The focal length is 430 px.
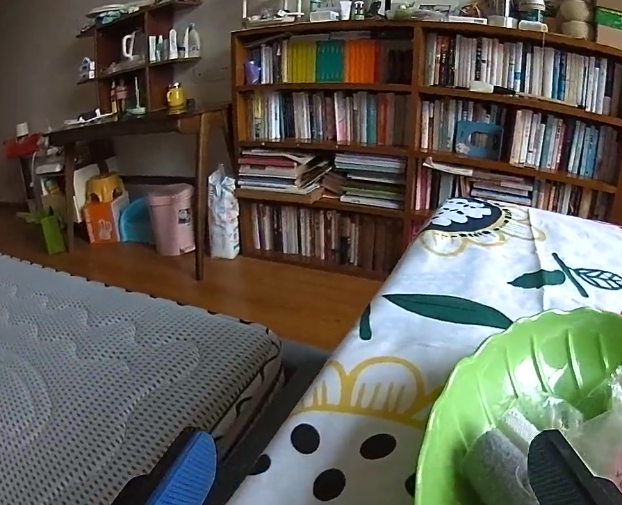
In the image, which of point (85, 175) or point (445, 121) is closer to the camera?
point (445, 121)

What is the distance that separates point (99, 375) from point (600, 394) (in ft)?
2.620

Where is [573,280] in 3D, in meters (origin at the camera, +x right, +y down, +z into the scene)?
(0.241, 0.020, 0.341)

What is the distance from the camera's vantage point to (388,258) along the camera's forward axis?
1.814 m

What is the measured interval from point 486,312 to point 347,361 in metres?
0.118

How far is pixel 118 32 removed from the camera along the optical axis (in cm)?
207.5

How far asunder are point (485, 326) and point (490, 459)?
0.475ft

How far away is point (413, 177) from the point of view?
160.2cm

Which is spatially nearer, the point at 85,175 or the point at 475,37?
the point at 475,37

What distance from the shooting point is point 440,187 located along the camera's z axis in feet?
5.242

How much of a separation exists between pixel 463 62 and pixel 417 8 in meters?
0.313

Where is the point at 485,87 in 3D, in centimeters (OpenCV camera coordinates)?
(60.8, -62.4, 138.6)

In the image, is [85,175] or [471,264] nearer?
[471,264]

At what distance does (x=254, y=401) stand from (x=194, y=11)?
2036 millimetres

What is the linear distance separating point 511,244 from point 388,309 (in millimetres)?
182

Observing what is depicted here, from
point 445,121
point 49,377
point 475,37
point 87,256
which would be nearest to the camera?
point 49,377

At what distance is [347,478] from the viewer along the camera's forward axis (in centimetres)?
18.7

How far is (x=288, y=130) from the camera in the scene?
72.57 inches

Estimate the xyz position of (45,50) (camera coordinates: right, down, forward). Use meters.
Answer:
(-2.029, -1.576, 2.501)

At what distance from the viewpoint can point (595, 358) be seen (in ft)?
0.733

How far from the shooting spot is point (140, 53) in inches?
78.85

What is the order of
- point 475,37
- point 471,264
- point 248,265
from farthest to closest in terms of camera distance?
1. point 248,265
2. point 475,37
3. point 471,264

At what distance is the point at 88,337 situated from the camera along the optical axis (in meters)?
0.845
